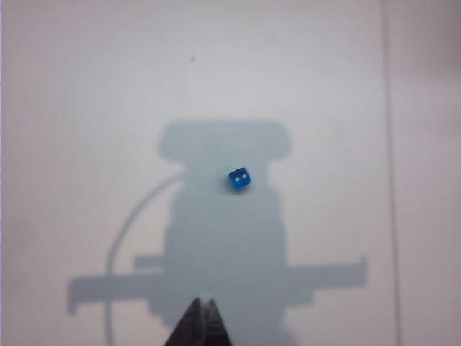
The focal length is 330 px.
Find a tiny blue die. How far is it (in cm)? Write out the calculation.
Location: (240, 179)
Edges: (234, 170), (243, 188)
Span in pixels = sqrt((243 - 234)**2 + (188 - 170)**2) = 20 px
Actual span ~ 1.3 cm
Distance = focal length * actual span / span in pixels = 330 * 1.3 / 20 = 21.4 cm
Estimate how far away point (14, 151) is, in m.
0.21
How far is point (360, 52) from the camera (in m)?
0.24
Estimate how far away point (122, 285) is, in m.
0.20
